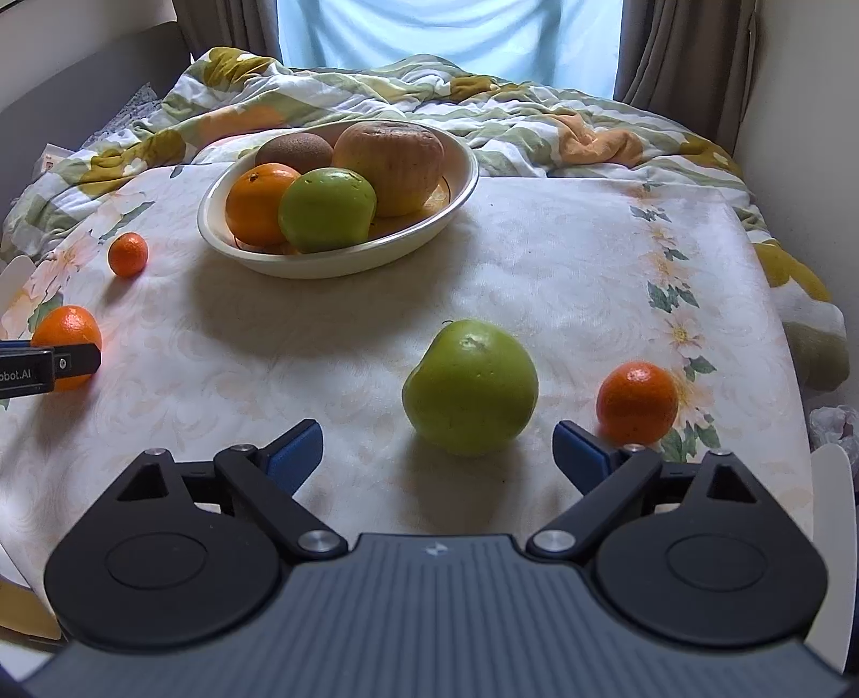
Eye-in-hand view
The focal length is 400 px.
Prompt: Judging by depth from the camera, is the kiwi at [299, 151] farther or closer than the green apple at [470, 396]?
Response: Farther

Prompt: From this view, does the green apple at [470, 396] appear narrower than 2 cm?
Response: Nope

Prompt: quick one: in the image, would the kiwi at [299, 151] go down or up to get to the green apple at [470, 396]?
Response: Down

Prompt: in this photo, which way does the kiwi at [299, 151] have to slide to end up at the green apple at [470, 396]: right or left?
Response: Right

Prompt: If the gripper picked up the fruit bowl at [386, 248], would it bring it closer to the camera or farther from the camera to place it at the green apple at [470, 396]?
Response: Closer

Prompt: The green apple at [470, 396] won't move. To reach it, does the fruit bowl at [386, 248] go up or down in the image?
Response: Down

